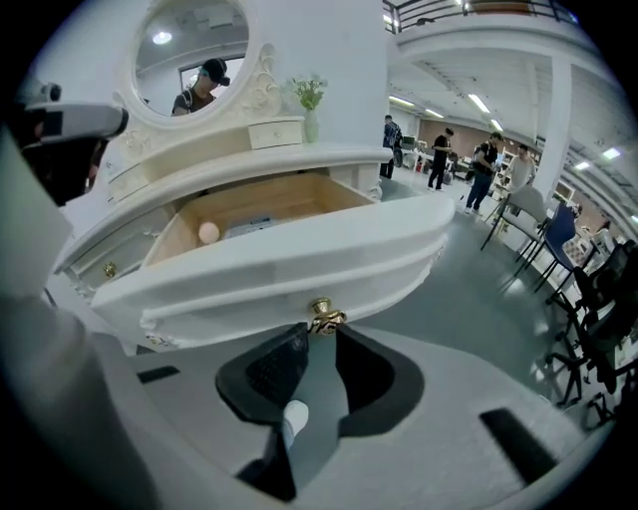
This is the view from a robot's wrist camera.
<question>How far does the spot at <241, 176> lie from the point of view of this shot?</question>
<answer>~21.1 cm</answer>
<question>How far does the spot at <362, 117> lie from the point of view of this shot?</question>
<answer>~58.7 cm</answer>
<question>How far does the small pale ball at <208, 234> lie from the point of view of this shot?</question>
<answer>~25.6 cm</answer>
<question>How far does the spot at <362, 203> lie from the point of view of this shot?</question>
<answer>~21.6 cm</answer>
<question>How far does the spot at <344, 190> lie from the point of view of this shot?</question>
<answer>~25.2 cm</answer>
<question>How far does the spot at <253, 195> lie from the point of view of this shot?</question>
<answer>~31.2 cm</answer>
